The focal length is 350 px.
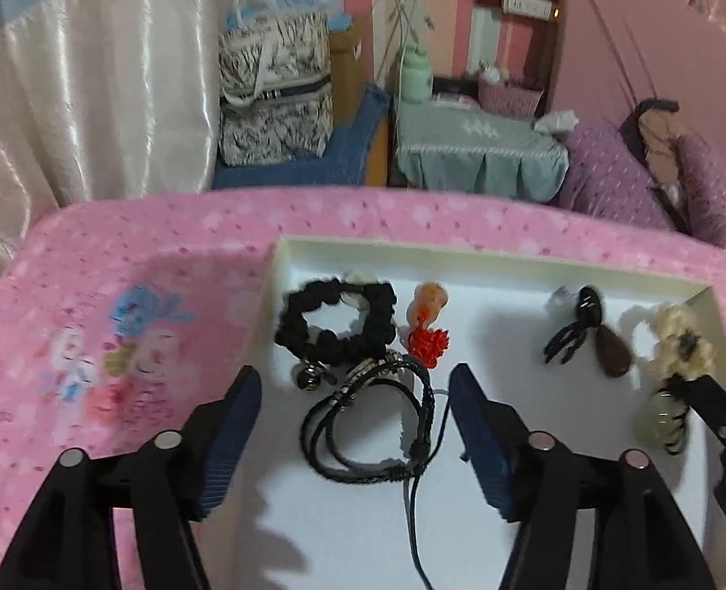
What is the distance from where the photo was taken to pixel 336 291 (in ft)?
0.68

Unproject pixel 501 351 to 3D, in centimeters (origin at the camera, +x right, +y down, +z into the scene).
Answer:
(8.2, 3.3, 19.7)

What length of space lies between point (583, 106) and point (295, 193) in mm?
979

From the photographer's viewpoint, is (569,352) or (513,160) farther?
(513,160)

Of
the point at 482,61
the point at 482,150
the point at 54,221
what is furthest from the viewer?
the point at 482,61

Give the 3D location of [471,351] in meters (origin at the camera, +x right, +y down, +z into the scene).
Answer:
(0.063, 0.033, 0.198)

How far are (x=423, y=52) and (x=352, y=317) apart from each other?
0.96 metres

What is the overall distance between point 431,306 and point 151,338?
17.8 centimetres

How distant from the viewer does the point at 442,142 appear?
2.637 ft

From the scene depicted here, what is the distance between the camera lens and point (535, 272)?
200 millimetres

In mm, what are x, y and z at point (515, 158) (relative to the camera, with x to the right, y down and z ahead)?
(385, -338, 786)

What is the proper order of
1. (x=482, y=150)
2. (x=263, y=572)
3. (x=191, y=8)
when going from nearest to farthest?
(x=263, y=572)
(x=191, y=8)
(x=482, y=150)

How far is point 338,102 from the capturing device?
0.76 meters

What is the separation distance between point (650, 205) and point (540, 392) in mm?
797

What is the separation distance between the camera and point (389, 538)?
146 millimetres

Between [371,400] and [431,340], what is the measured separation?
0.05m

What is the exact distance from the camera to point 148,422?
0.17 metres

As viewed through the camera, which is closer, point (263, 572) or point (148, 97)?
point (263, 572)

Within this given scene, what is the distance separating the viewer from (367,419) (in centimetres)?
18.0

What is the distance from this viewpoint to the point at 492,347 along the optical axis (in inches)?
7.81

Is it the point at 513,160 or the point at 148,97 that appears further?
the point at 513,160

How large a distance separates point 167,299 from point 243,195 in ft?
0.34

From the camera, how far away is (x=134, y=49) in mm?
330
